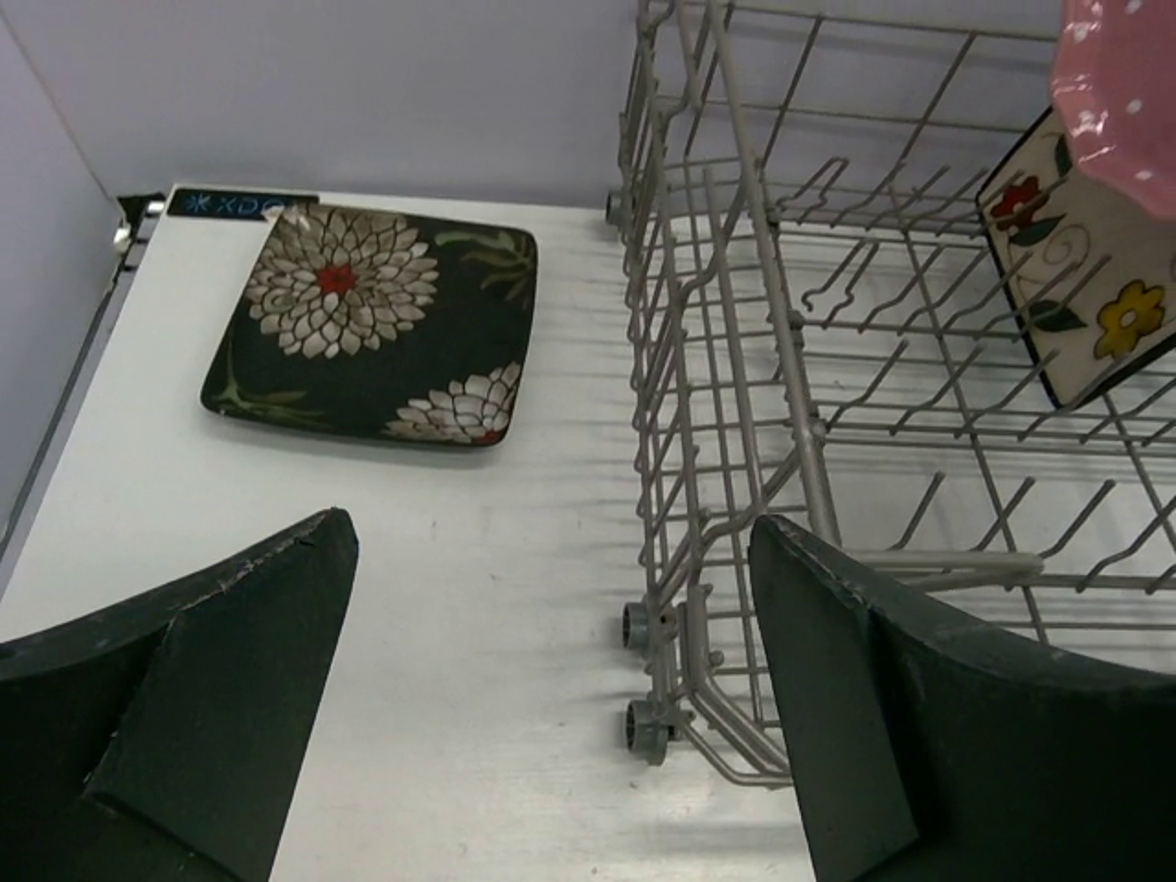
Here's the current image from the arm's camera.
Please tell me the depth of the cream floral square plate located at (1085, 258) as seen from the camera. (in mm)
The cream floral square plate located at (1085, 258) is at a depth of 466 millimeters.
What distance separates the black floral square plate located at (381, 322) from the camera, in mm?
The black floral square plate located at (381, 322) lies at roughly 497 millimeters from the camera.
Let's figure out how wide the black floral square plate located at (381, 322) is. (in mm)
The true width of the black floral square plate located at (381, 322) is 194 millimeters.
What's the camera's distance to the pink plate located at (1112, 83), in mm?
The depth at the pink plate located at (1112, 83) is 371 millimeters.
